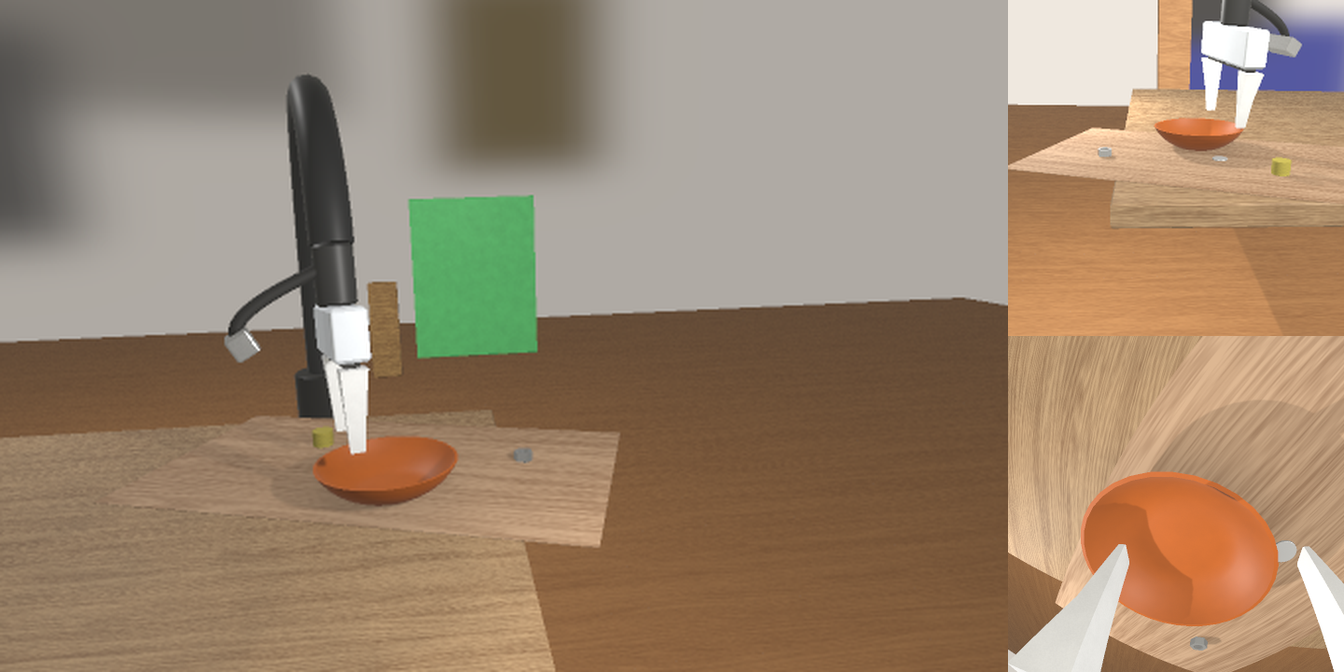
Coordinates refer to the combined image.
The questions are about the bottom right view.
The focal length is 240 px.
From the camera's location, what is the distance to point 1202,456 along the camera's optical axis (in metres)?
0.156

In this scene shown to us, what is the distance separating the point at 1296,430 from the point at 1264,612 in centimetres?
18.7

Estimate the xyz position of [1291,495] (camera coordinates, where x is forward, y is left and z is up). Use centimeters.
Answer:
(15.5, -8.3, 0.6)

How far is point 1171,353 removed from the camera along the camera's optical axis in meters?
0.128

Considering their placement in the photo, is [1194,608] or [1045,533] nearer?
[1194,608]

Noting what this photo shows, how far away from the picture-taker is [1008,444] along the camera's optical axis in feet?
0.608

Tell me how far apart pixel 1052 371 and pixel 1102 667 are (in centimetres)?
269.4

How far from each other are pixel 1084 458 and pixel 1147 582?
122mm

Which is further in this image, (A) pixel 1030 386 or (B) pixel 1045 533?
(B) pixel 1045 533

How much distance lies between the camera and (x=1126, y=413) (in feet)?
0.501

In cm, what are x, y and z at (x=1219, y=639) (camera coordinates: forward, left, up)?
(25.8, -5.0, -16.9)

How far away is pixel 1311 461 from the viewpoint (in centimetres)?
14.0

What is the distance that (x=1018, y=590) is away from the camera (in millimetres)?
1558

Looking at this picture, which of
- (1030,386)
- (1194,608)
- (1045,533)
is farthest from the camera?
(1045,533)

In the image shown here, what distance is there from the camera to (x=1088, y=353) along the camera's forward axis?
13.6 centimetres

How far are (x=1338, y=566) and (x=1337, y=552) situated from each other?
0.066 ft

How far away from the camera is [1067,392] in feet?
0.500

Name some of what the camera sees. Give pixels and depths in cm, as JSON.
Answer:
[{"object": "bowl", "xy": [1181, 547], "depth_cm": 19.1}, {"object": "coin", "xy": [1286, 550], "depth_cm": 17.5}, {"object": "nut", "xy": [1199, 641], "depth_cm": 25.6}]
